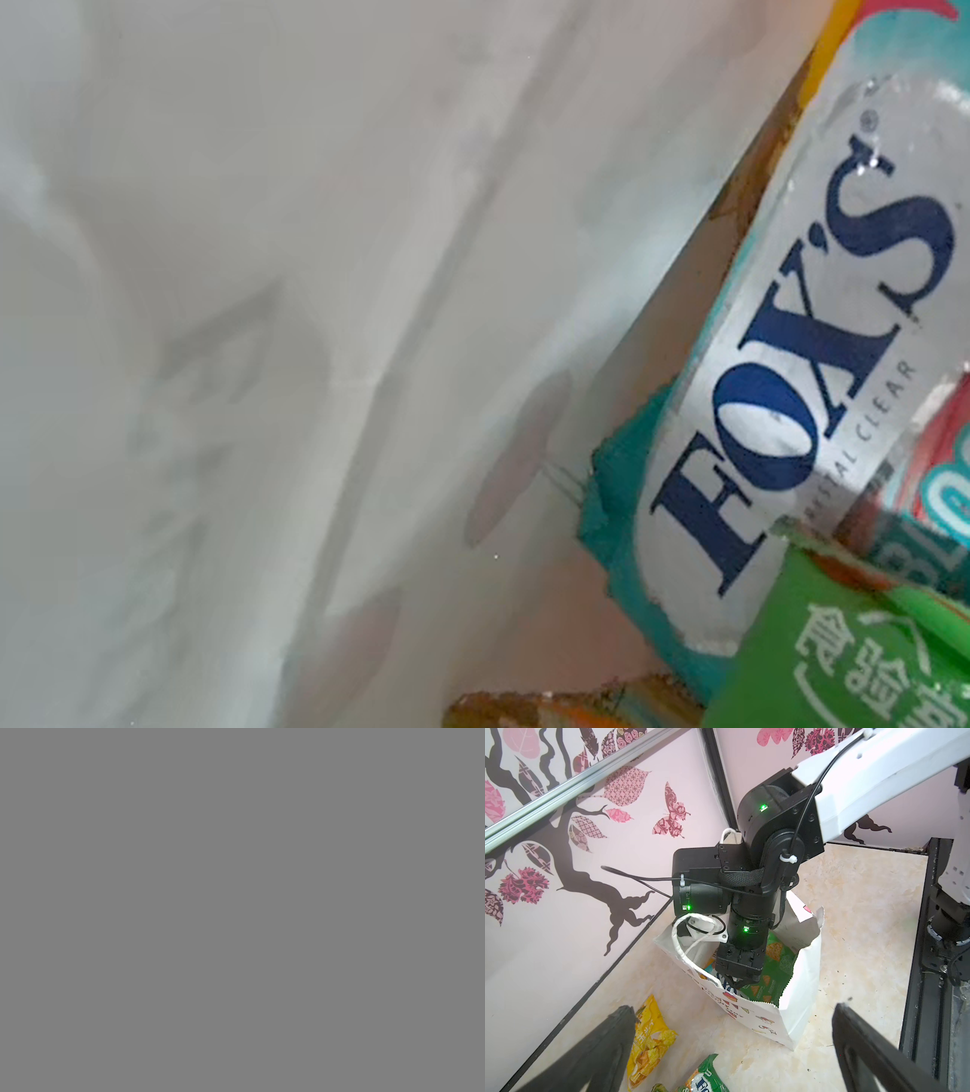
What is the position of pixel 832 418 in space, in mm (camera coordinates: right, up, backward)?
(49, -7, -136)

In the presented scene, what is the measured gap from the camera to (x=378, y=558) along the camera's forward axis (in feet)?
0.418

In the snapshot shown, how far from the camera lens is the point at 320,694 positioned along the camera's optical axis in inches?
5.15

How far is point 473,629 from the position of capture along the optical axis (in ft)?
0.557

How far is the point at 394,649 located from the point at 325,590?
0.029 metres

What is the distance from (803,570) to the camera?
0.143 metres

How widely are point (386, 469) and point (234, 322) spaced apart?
0.039m

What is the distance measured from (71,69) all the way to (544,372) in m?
0.091

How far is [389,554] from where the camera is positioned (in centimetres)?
13.0

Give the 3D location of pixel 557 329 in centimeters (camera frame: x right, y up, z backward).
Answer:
(1.1, 0.5, -13.8)

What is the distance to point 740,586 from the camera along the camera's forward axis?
0.159 m

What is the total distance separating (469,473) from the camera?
0.456 feet

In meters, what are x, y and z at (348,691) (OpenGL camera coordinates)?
(-0.015, -0.038, -0.138)

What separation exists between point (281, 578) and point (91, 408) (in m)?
0.039

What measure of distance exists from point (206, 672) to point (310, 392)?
0.090 ft

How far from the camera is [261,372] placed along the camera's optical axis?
90mm

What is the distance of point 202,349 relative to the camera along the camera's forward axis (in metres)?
0.082
